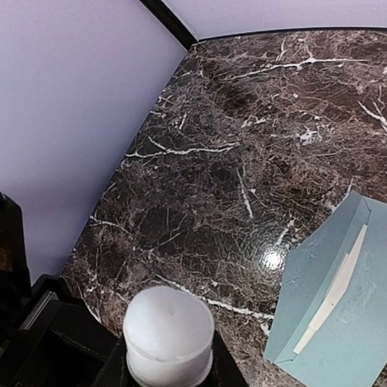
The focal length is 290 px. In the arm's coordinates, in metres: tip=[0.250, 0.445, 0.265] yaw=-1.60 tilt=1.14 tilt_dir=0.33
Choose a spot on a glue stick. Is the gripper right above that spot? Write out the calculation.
Glue stick: at (167, 331)
Where the gripper would land: (310, 343)
Error right in the image ≈ 0.026 m, ignoring height (the point only appears left of the landing spot because of the viewpoint)
Error up in the image ≈ -0.001 m
Image right, in the arm's axes = (cos(yaw), sin(yaw)) = (cos(-1.60), sin(-1.60)) = (-0.029, -1.000)
Image up, in the arm's axes = (-sin(yaw), cos(yaw)) = (1.000, -0.029)
Move = error right × image right + error up × image up = 0.026 × (-0.029, -1.000) + (-0.001) × (1.000, -0.029) = (-0.002, -0.026) m
New position = tip + move = (0.250, 0.445) + (-0.002, -0.026) = (0.248, 0.419) m
Length of the move = √((-0.002)² + (-0.026)²) = 0.026 m
Lined up (within 0.02 m)? 0.026 ≥ 0.02, so no
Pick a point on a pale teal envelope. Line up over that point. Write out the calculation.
Pale teal envelope: at (371, 310)
Where the gripper would land: (310, 343)
Error right in the image ≈ 0.072 m
Error up in the image ≈ 0.019 m
Image right, in the arm's axes = (cos(yaw), sin(yaw)) = (cos(-1.60), sin(-1.60)) = (-0.029, -1.000)
Image up, in the arm's axes = (-sin(yaw), cos(yaw)) = (1.000, -0.029)
Move = error right × image right + error up × image up = 0.072 × (-0.029, -1.000) + 0.019 × (1.000, -0.029) = (0.017, -0.073) m
New position = tip + move = (0.250, 0.445) + (0.017, -0.073) = (0.267, 0.372) m
Length of the move = √(0.017² + (-0.073)²) = 0.075 m
Lined up before moving (within 0.02 m)? 0.075 ≥ 0.02, so no
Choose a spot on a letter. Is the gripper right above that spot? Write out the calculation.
Letter: at (334, 288)
Where the gripper would land: (310, 343)
Error right in the image ≈ 0.036 m
Error up in the image ≈ 0.054 m
Image right, in the arm's axes = (cos(yaw), sin(yaw)) = (cos(-1.60), sin(-1.60)) = (-0.029, -1.000)
Image up, in the arm's axes = (-sin(yaw), cos(yaw)) = (1.000, -0.029)
Move = error right × image right + error up × image up = 0.036 × (-0.029, -1.000) + 0.054 × (1.000, -0.029) = (0.053, -0.038) m
New position = tip + move = (0.250, 0.445) + (0.053, -0.038) = (0.303, 0.407) m
Length of the move = √(0.053² + (-0.038)²) = 0.065 m
Lined up (within 0.02 m)? 0.065 ≥ 0.02, so no
